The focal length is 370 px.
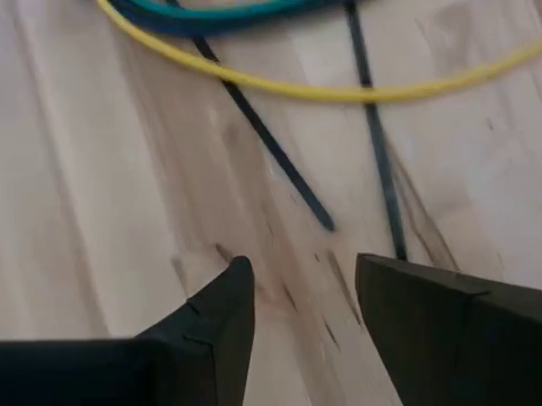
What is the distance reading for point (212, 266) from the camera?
0.549 feet

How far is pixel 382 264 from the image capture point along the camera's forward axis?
0.091 metres

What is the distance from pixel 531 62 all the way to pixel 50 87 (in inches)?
8.76

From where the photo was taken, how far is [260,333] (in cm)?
16.1

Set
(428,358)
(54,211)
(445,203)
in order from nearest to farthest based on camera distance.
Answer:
(428,358), (445,203), (54,211)

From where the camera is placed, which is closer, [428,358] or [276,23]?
[428,358]

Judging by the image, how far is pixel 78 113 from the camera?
18.7 centimetres

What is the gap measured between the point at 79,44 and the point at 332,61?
0.131 meters

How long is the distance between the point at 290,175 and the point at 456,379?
0.108 meters

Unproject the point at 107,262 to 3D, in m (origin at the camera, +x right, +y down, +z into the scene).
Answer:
(-0.081, 0.029, 0.180)

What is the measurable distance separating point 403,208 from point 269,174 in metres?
0.058

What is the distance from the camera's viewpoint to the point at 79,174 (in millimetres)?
186

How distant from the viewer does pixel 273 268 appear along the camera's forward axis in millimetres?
160

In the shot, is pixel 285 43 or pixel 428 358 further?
pixel 285 43

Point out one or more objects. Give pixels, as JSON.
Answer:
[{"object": "yellow wire", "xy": [360, 90]}]

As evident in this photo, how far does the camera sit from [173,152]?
0.173 m

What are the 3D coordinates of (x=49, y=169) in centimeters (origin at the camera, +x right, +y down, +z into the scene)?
(-11.6, -1.7, 19.0)

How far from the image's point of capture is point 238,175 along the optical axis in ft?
0.543
